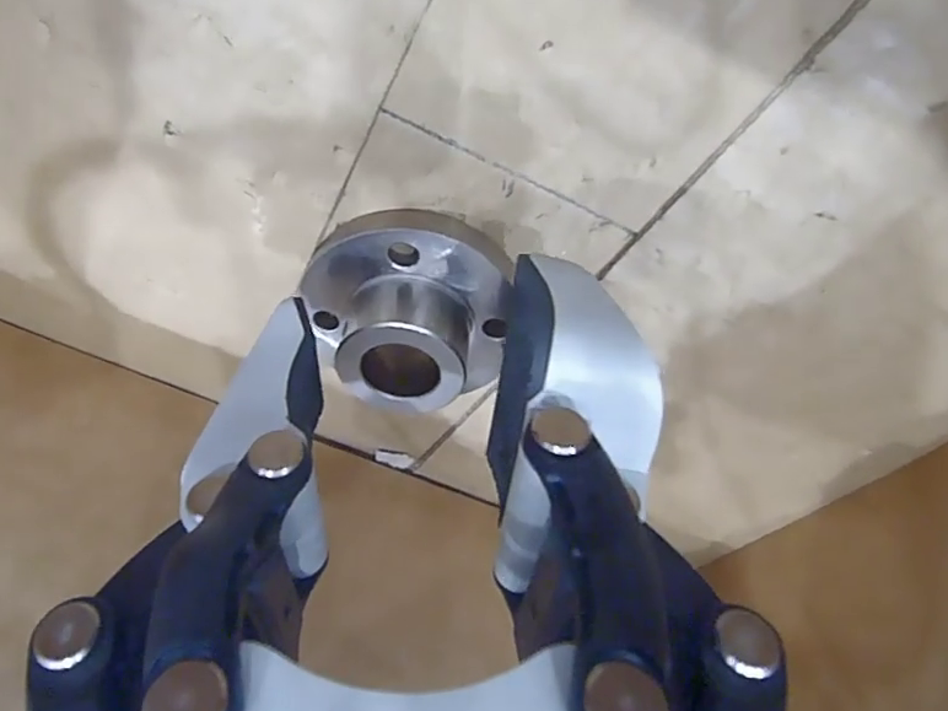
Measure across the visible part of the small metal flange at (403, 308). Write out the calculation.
True span ≈ 4.5 cm
Edge pixels: (393, 409), (413, 210)
Span in pixels = sqrt((413 - 393)^2 + (409 - 210)^2) = 200 px
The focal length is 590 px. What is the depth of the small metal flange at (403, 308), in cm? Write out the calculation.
Distance = focal length * true span / span in pixels = 590 * 4.5 / 200 = 13.3 cm
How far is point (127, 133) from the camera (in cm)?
12.7
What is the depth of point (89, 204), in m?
0.140
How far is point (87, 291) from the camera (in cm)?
15.8
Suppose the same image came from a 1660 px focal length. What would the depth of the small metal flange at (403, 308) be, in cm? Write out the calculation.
Distance = focal length * true span / span in pixels = 1660 * 4.5 / 200 = 37.4 cm
